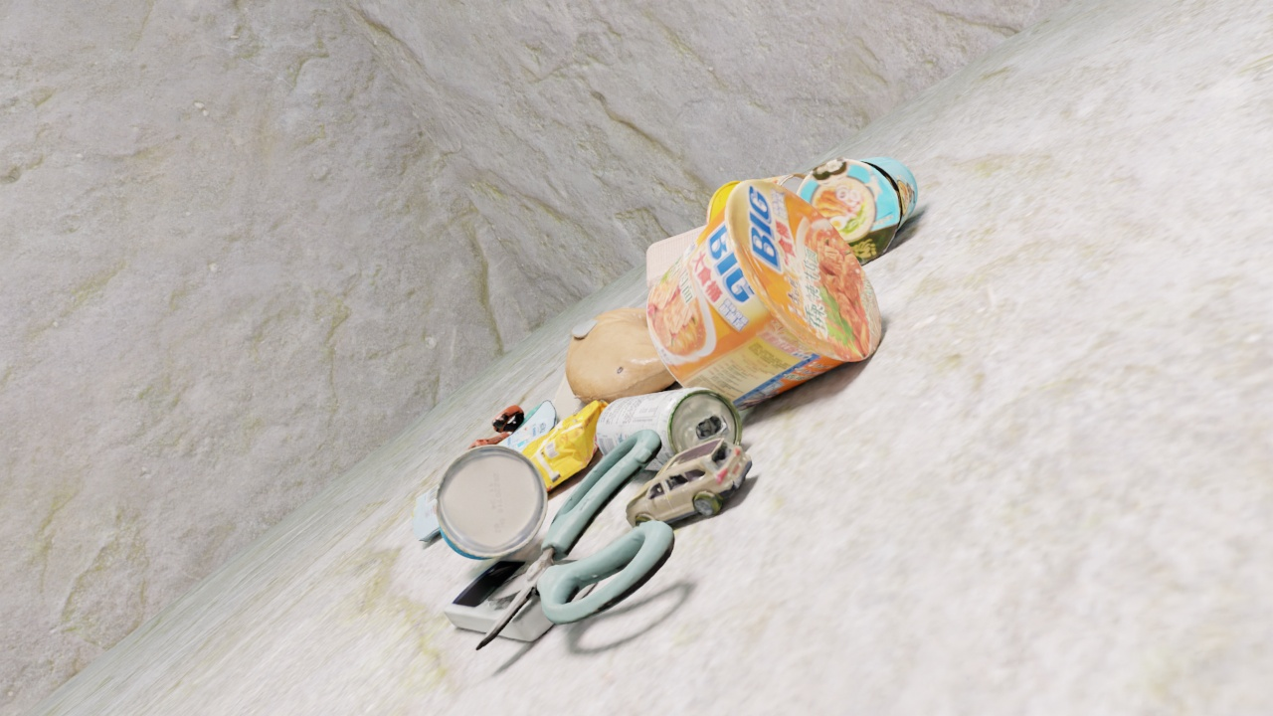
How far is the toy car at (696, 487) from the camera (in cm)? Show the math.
Opposite edges: (634, 526), (723, 439)
Real size across the view ≈ 7.7 cm
Apparent size = sqrt((723 - 634)^2 + (526 - 439)^2) = 124 px
Focal length ≈ 910 px
Distance = focal length * real size / apparent size = 910 * 7.7 / 124 = 56.5 cm
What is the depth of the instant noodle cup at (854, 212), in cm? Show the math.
Opposite edges: (811, 169), (886, 251)
Real size across the view ≈ 11.6 cm
Apparent size = sqrt((886 - 811)^2 + (251 - 169)^2) = 111 px
Distance = focal length * real size / apparent size = 910 * 11.6 / 111 = 95.1 cm
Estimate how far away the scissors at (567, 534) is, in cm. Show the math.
Opposite edges: (654, 431), (480, 648)
Real size across the view ≈ 16.4 cm
Apparent size = sqrt((654 - 480)^2 + (648 - 431)^2) = 278 px
Distance = focal length * real size / apparent size = 910 * 16.4 / 278 = 53.7 cm
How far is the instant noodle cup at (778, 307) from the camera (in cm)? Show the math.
Opposite edges: (652, 341), (857, 258)
Real size across the view ≈ 16.2 cm
Apparent size = sqrt((857 - 652)^2 + (341 - 258)^2) = 221 px
Distance = focal length * real size / apparent size = 910 * 16.2 / 221 = 66.7 cm
